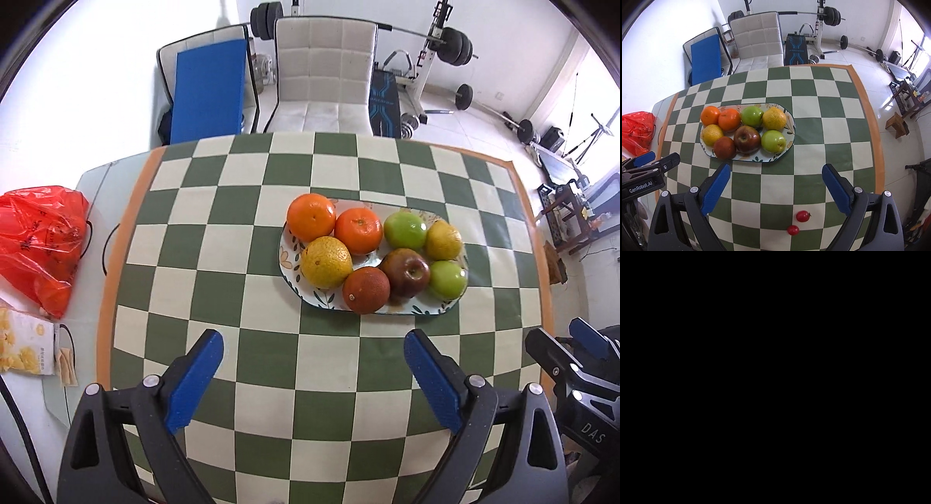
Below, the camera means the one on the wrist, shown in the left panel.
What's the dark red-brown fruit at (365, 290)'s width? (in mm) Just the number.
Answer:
53
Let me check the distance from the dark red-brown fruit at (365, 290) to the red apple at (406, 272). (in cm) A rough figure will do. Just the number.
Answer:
5
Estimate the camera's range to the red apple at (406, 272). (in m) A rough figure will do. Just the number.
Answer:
0.25
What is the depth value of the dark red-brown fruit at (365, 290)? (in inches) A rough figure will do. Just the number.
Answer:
10
